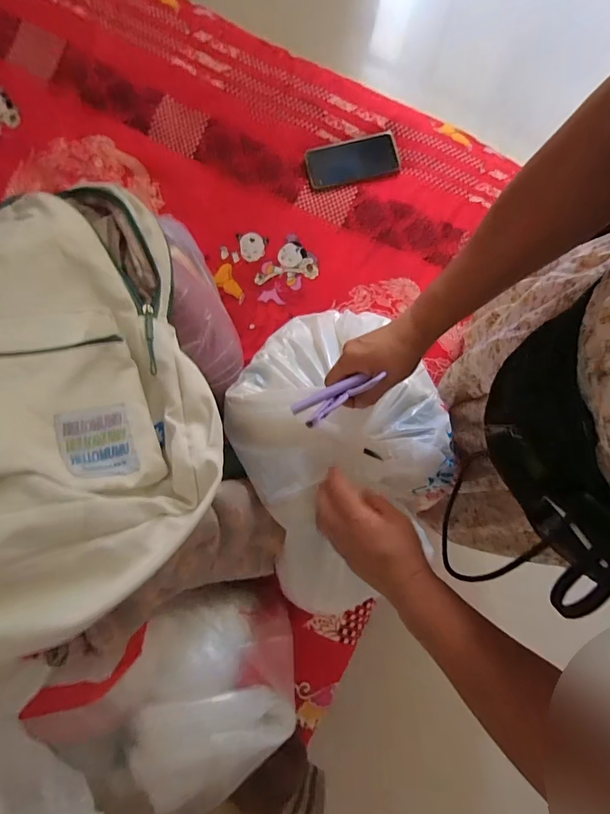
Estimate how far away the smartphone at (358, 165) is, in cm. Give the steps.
Edge pixels: (306, 172), (397, 152)
Real span across the view ≈ 16.9 cm
Apparent span = √((397 − 306)² + (172 − 152)²) = 93 px
Focal length ≈ 410 px
Distance = focal length × real span ÷ apparent span = 410 × 16.9 ÷ 93 = 74.5 cm
